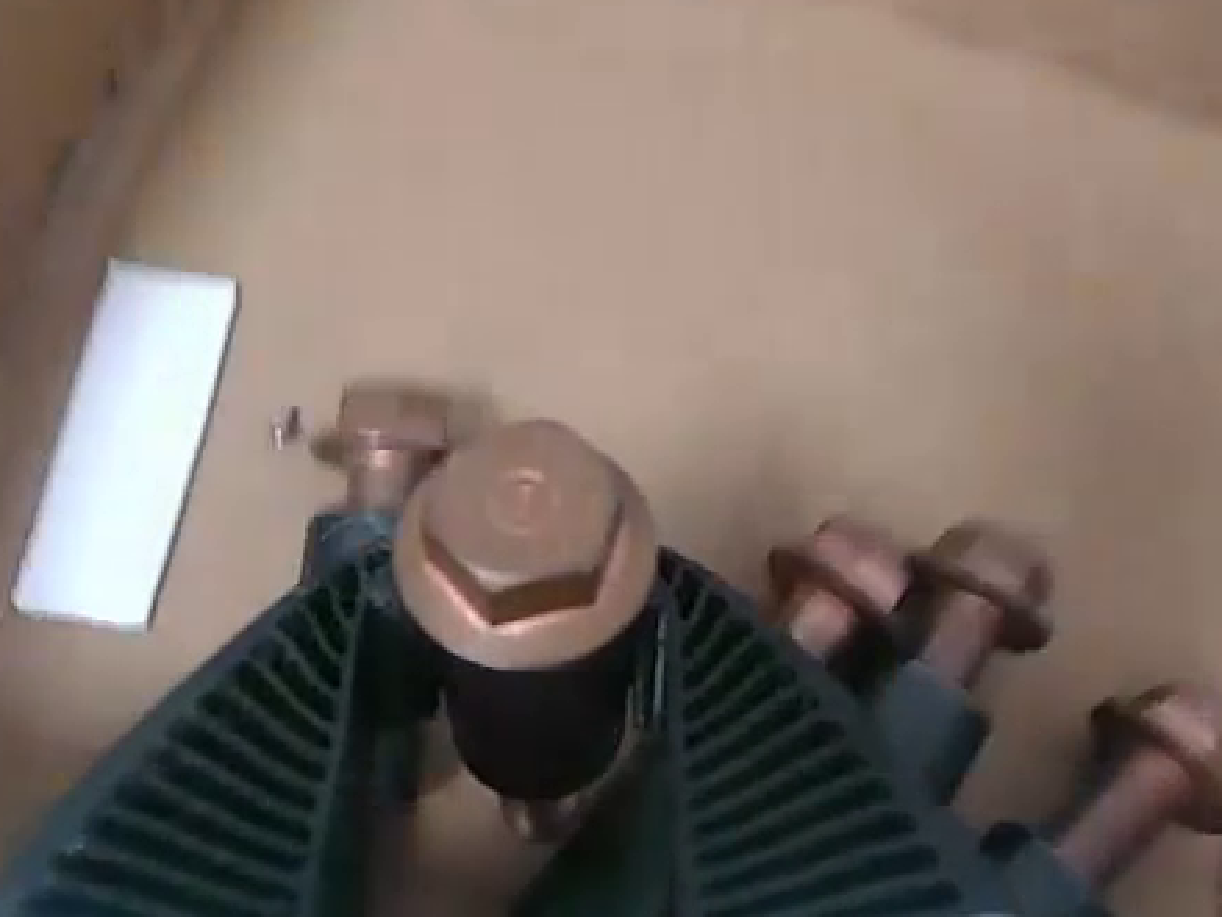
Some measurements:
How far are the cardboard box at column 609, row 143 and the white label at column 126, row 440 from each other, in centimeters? 8.9 centimeters
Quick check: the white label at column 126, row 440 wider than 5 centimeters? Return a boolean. false
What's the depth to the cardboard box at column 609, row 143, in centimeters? 21.0 centimeters
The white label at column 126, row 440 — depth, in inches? 7.0 inches
